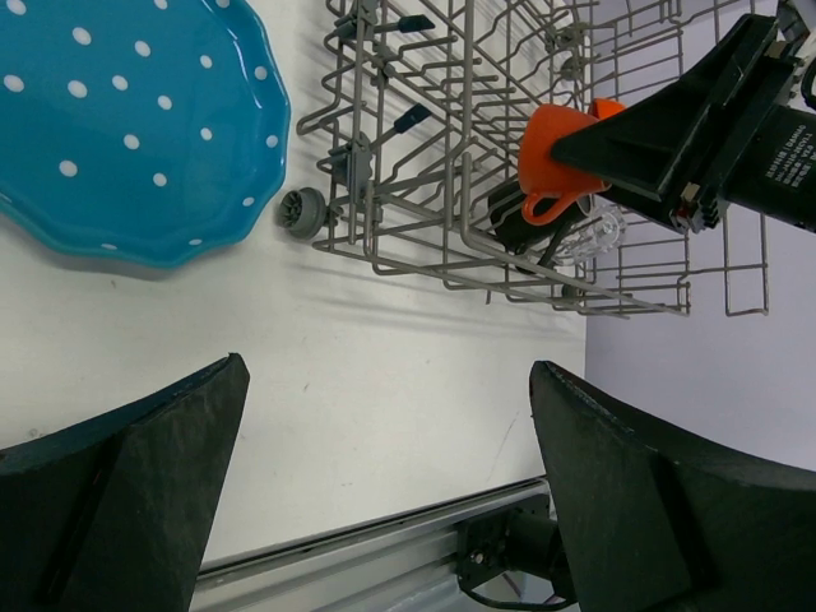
Prompt: nearest to the jaws — the small rack wheel seen at [304, 209] or the mug seen at [545, 177]?
1: the small rack wheel
2: the mug
Response: 1

